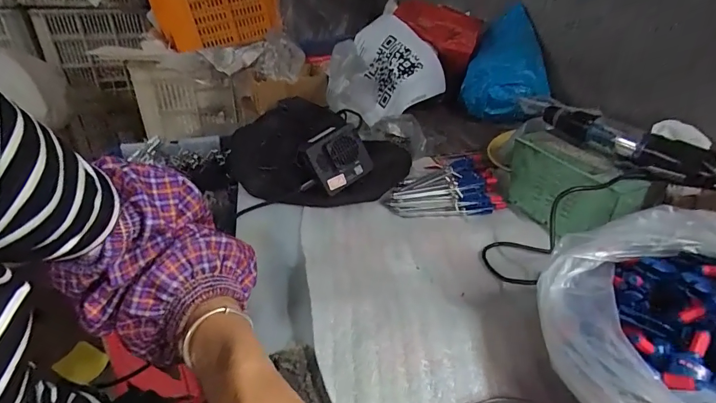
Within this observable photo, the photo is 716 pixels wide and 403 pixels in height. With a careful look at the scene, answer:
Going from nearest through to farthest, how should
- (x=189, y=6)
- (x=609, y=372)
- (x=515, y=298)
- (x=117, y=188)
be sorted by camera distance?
(x=609, y=372) → (x=117, y=188) → (x=515, y=298) → (x=189, y=6)

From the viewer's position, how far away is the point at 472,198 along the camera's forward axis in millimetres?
559

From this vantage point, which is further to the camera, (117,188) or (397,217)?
(397,217)

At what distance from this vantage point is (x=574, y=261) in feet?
1.10

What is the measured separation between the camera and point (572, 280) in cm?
33.1

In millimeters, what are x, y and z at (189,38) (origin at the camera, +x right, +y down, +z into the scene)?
(-501, -487, 1226)

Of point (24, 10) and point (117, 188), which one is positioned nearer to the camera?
point (117, 188)

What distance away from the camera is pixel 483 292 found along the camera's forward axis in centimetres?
43.1

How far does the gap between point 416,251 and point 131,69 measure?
42.85 inches

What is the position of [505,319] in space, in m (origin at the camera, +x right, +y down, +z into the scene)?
(0.144, 0.115, 0.398)

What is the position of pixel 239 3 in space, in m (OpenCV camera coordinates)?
(-0.348, -0.582, 1.207)

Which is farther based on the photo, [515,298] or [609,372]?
[515,298]

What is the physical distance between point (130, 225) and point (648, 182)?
512 mm

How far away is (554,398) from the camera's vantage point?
0.32 m

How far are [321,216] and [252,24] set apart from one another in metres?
0.93

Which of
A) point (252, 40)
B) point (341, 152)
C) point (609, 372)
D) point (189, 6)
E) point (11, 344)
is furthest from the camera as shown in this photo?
point (252, 40)

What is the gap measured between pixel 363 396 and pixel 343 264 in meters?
0.16

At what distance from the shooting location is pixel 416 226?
542 millimetres

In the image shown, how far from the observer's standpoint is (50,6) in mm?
1423

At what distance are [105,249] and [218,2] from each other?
1.09m

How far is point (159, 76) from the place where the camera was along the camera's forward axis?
1195 mm

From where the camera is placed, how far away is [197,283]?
317 millimetres

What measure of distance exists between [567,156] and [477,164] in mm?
194
